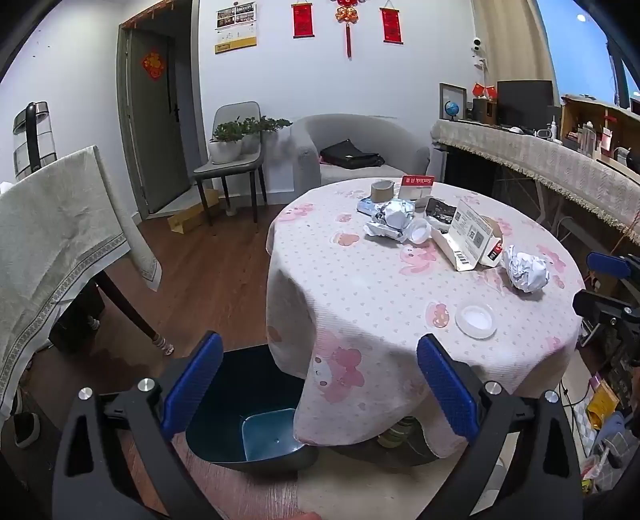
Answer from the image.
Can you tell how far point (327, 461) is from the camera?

17.4 in.

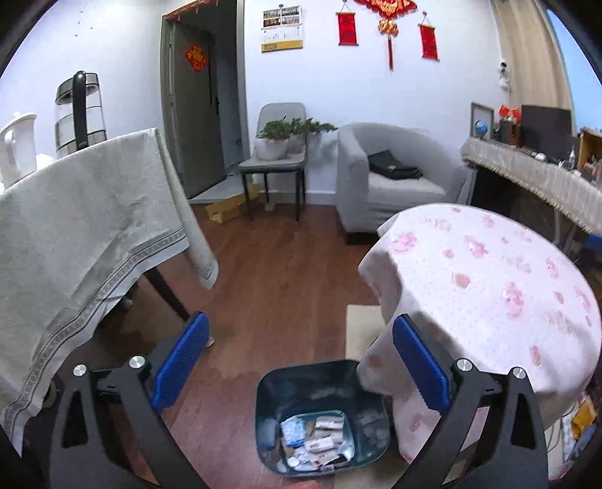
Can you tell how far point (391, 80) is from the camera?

48.8 in.

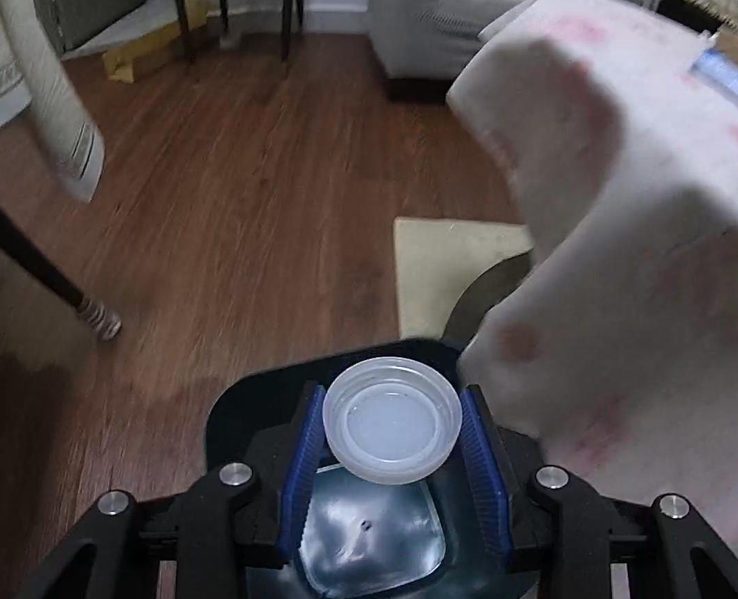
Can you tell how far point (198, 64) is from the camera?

48.5 in.

